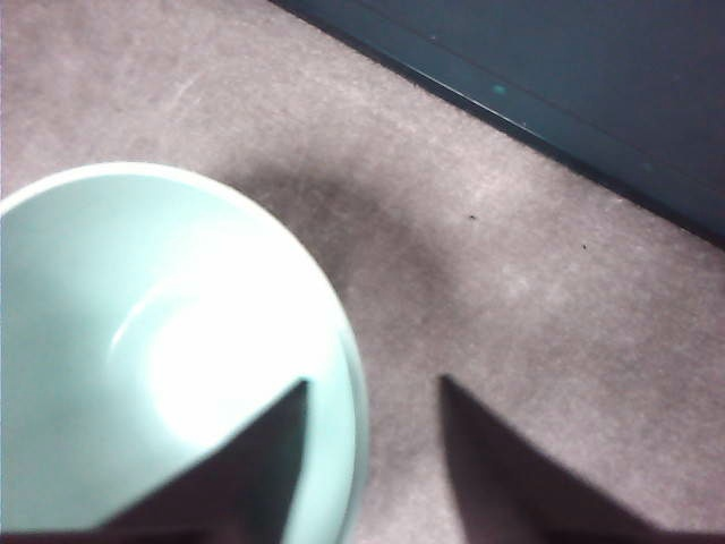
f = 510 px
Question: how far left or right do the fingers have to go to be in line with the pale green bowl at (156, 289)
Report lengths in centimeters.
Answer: left by 6.8 centimeters

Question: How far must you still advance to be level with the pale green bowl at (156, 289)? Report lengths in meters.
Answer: roughly 0.044 meters

